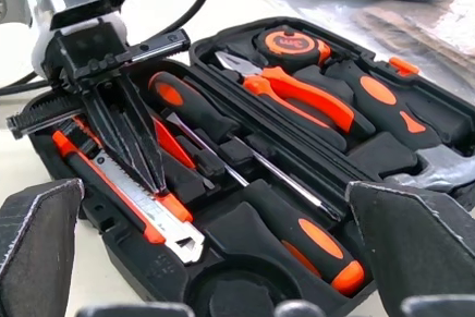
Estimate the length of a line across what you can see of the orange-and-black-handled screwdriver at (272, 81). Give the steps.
Actual size ~ 14.2 cm
Endpoints: (216, 57), (374, 127)
Apparent size = sqrt((374 - 216)**2 + (127 - 57)**2) = 173 px
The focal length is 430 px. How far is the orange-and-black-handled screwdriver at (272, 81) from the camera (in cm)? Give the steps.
Distance from the camera = focal length * actual size / apparent size = 430 * 14.2 / 173 = 35.3 cm
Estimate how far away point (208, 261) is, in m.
0.23
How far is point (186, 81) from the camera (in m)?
0.34
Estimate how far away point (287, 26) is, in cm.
41.8
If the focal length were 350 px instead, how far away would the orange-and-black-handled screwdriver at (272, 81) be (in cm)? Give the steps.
Distance from the camera = focal length * actual size / apparent size = 350 * 14.2 / 173 = 28.7 cm
